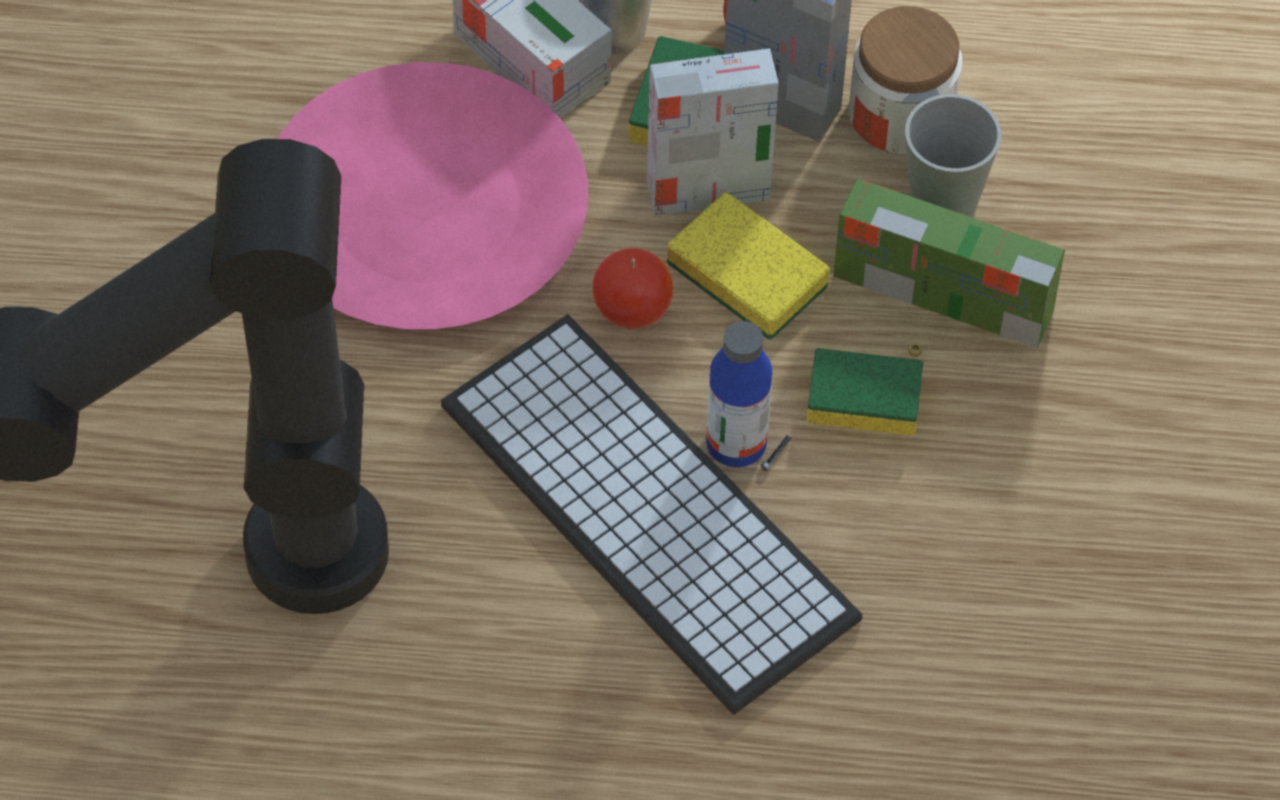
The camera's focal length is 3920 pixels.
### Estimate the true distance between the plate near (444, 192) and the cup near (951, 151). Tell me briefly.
Roughly 1.4 ft.

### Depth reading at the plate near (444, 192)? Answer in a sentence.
It's 10.6 ft away.

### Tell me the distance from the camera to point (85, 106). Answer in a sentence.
Point (85, 106) sits about 10.7 ft away.

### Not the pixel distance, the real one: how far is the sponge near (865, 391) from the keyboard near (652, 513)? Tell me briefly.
Roughly 0.7 ft in a straight line.

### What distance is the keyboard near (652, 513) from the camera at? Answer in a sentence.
That's 10.0 ft.

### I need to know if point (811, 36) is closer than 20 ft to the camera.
yes

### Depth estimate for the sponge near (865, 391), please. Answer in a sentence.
The sponge near (865, 391) sits about 10.2 ft away.

